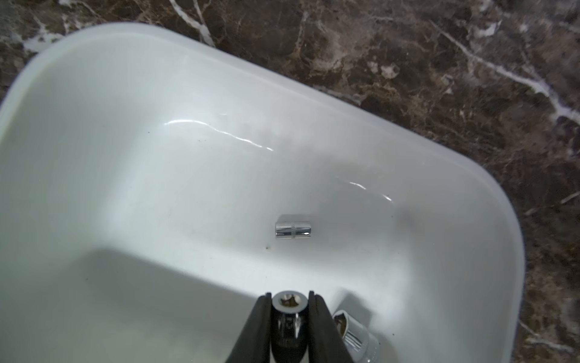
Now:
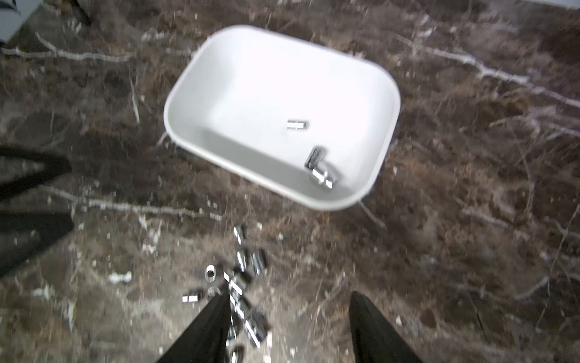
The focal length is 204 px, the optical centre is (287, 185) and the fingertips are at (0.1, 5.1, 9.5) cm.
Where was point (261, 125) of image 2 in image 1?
[224, 232]
